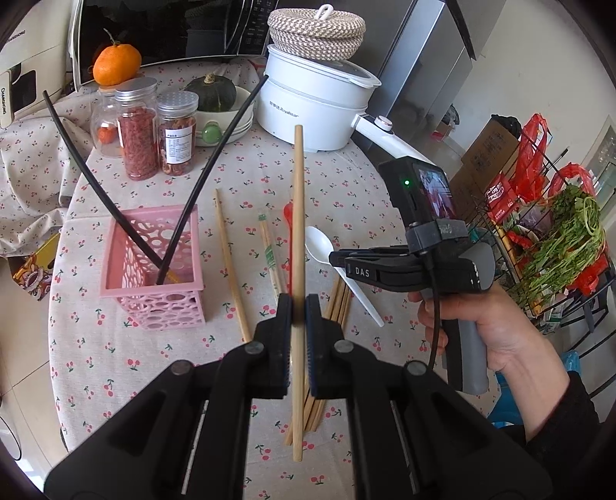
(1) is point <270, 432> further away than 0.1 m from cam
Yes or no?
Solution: Yes
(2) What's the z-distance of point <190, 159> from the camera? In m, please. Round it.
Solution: 0.32 m
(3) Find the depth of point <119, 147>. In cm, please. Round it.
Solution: 30 cm
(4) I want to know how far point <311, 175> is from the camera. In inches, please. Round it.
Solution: 16 in
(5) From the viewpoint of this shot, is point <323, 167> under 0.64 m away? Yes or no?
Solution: Yes
